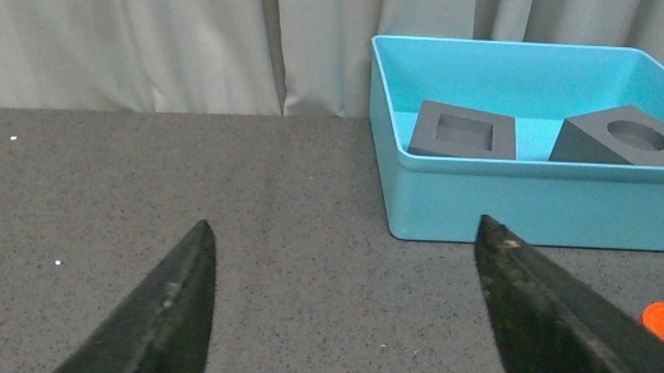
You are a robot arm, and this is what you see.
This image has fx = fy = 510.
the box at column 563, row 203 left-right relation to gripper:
right
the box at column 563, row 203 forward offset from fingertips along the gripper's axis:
0.263 meters
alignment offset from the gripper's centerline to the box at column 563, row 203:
right: 0.221 meters and down: 0.192 meters
